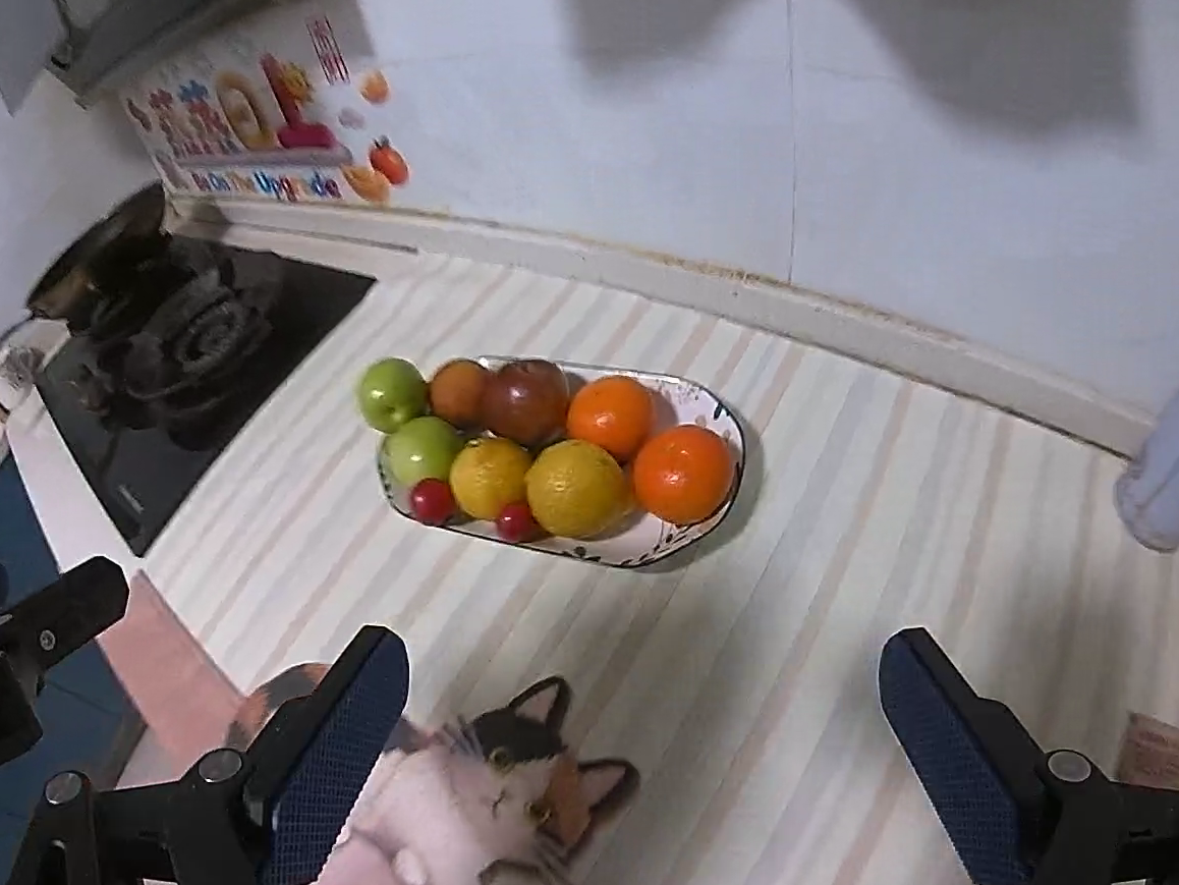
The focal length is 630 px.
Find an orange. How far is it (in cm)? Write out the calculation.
Location: (682, 468)
Edges: (659, 516), (708, 429)
Span in the image = sqrt((708 - 659)**2 + (516 - 429)**2) = 100 px
True span ~ 5.9 cm
Distance = focal length * true span / span in the image = 630 * 5.9 / 100 = 37.2 cm
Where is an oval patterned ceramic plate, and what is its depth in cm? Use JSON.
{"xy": [642, 542], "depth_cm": 39.1}
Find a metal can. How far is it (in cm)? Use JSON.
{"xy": [1174, 468], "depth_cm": 29.5}
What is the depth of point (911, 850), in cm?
26.9
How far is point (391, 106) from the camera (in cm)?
49.8
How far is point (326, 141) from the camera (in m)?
0.582
